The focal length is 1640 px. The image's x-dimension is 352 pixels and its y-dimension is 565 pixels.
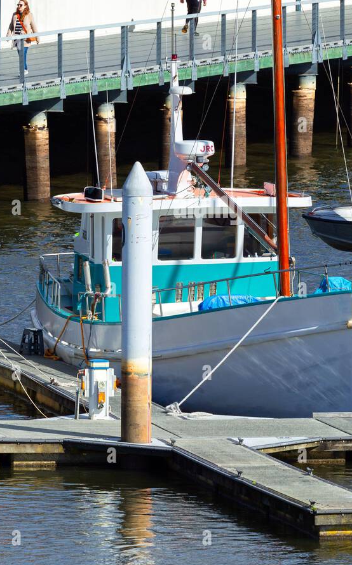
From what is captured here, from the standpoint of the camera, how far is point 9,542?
15653 mm

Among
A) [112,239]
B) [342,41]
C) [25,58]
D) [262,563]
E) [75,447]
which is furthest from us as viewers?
[342,41]

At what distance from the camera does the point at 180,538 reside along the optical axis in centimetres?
1571

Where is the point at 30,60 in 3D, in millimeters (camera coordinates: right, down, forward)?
(-3182, -4858, 35980)

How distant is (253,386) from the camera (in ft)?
64.8

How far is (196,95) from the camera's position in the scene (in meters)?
41.3

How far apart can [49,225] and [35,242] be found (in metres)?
1.49

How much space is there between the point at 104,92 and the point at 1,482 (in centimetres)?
1812

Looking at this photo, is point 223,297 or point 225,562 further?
point 223,297

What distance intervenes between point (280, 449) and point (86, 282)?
4789mm

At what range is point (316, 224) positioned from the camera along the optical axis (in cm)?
2942

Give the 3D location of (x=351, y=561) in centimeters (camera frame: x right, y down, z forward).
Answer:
(160, 254, 1501)

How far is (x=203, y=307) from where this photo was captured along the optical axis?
801 inches

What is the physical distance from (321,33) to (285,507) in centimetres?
2531

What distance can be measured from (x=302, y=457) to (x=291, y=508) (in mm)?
2346

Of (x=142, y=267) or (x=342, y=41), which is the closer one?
(x=142, y=267)

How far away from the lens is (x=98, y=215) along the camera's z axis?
2140 cm

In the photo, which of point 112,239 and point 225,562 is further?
point 112,239

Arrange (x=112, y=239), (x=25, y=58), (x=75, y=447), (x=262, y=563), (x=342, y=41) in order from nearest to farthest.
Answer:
(x=262, y=563)
(x=75, y=447)
(x=112, y=239)
(x=25, y=58)
(x=342, y=41)

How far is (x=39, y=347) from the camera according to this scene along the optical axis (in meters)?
22.8

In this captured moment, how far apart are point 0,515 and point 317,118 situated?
28768mm

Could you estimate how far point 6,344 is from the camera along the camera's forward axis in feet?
73.6

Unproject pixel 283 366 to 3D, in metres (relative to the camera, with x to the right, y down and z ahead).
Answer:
(1.27, 0.99, 19.45)
